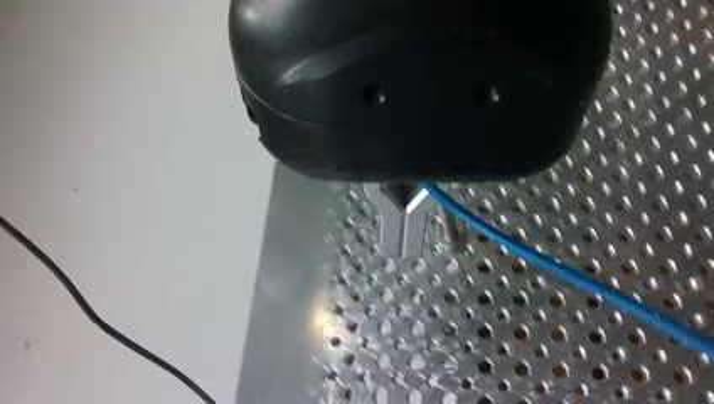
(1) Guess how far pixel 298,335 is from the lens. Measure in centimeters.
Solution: Approximately 32.7 centimetres.
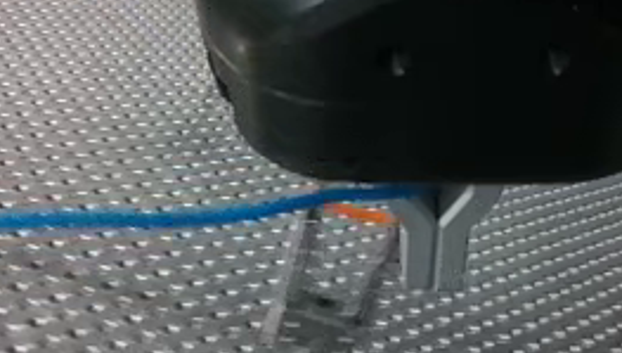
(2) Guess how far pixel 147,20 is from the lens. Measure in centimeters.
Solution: Approximately 71.8 centimetres.
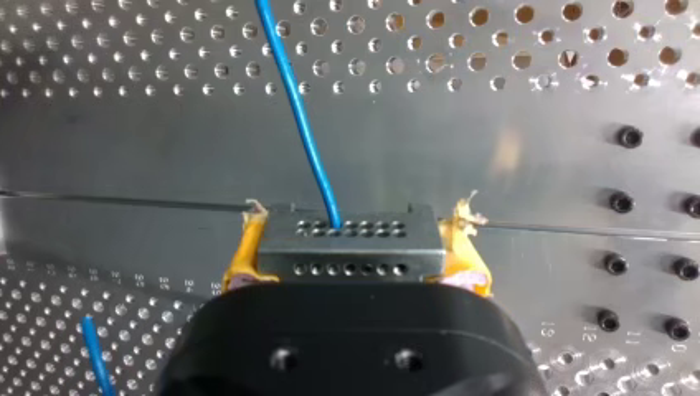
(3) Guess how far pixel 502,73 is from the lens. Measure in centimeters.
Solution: Approximately 23.4 centimetres.
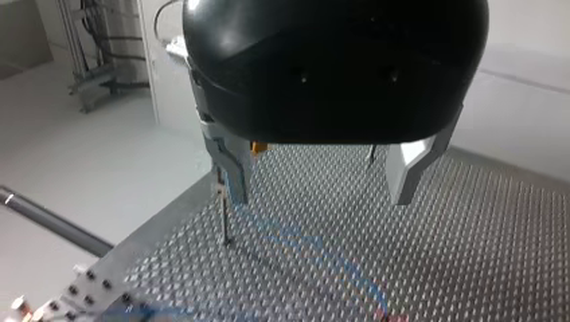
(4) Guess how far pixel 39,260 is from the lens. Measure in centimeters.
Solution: Approximately 148.8 centimetres.
